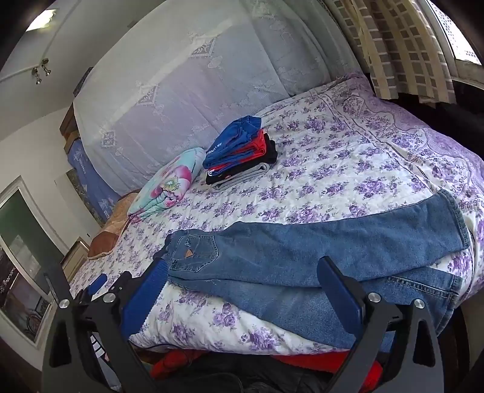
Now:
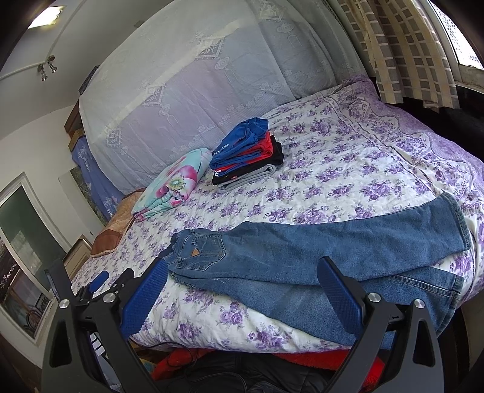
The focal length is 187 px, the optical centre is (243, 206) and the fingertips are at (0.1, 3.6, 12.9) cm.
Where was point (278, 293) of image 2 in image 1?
[270, 295]
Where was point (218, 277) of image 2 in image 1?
[210, 279]
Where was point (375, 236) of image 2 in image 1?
[370, 236]
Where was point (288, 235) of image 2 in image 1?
[280, 235]
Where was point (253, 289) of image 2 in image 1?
[245, 290]
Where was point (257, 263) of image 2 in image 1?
[249, 264]
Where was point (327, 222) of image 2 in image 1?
[321, 222]
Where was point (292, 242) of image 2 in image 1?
[285, 243]
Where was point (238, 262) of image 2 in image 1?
[231, 263]
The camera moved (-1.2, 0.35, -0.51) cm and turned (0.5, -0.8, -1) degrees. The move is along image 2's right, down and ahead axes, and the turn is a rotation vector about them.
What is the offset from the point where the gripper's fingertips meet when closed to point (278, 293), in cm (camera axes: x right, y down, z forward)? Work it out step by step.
Match in image 1: (270, 295)
Lens distortion: small
With the camera's turn undone = (270, 295) rotated by (-0.5, 0.8, 1) degrees = (271, 298)
Shift in x = 271 - 278 = -7 px, too small to triangulate
Depth: about 26.4 cm
Right of the camera: about 5.4 cm
Down from the camera: about 13.5 cm
From the fingertips = (right, down, depth) - fingertips = (5.4, 13.5, 26.4) - (0.1, 3.6, 12.9) = (5.3, 9.9, 13.5) cm
Would the fingertips close on that exact spot? no
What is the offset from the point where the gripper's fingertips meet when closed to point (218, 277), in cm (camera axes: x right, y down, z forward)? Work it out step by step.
Match in image 1: (210, 279)
Lens distortion: small
With the camera's turn undone = (210, 279) rotated by (-0.5, 0.8, 1) degrees = (211, 280)
Shift in x = 211 - 218 = -7 px, too small to triangulate
Depth: about 32.1 cm
Right of the camera: about -4.6 cm
Down from the camera: about 13.1 cm
From the fingertips = (right, down, depth) - fingertips = (-4.6, 13.1, 32.1) - (0.1, 3.6, 12.9) = (-4.7, 9.5, 19.2) cm
Would the fingertips close on that exact spot? no
